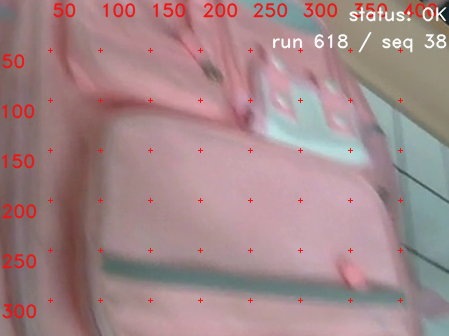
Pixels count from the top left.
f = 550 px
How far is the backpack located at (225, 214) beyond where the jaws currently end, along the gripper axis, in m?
0.165

